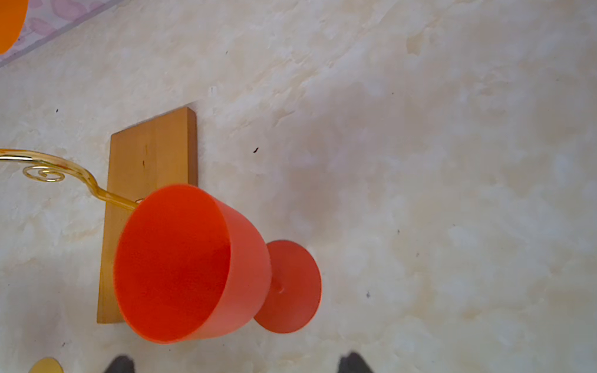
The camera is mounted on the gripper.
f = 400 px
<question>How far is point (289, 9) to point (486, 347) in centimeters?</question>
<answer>~35.2 centimeters</answer>
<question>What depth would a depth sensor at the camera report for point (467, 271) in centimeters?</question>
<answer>~32.2 centimeters</answer>
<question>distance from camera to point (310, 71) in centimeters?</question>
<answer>~41.5 centimeters</answer>
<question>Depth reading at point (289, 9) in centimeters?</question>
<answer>~44.7 centimeters</answer>
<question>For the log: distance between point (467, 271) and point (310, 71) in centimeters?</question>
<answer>~22.3 centimeters</answer>
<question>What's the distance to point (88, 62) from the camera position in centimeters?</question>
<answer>~56.3 centimeters</answer>
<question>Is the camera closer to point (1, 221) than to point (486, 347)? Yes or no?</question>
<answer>No</answer>
